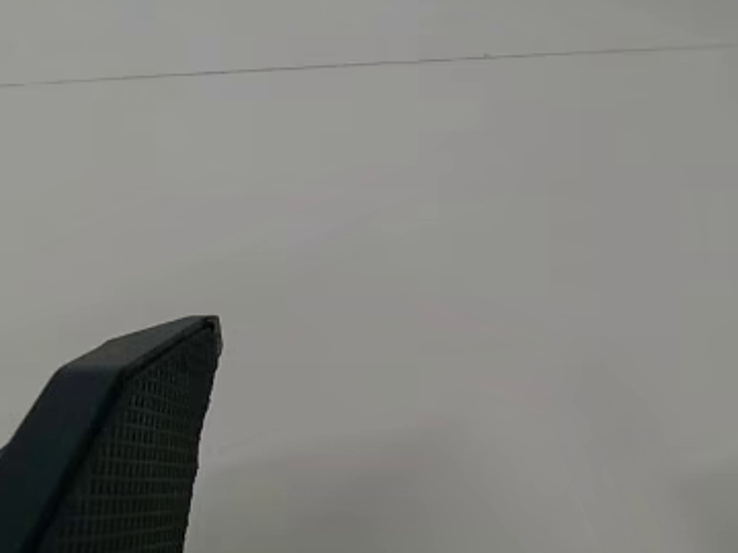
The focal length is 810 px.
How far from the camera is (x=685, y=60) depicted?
34.5 centimetres

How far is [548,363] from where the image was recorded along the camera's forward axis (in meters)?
0.167

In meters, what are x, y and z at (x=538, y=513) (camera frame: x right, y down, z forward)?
(0.028, 0.039, 0.135)

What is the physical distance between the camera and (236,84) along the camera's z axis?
0.297 m

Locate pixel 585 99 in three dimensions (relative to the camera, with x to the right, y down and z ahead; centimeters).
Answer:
(8.1, -6.7, 30.2)

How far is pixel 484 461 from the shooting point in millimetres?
143

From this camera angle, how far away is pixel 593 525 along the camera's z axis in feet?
0.434

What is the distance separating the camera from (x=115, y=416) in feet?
0.233

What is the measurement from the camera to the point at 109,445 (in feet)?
0.229

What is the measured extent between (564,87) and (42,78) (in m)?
0.194

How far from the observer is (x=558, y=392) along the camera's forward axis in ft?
0.521

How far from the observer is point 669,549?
127mm

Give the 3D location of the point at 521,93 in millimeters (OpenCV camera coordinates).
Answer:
(58, -70, 305)
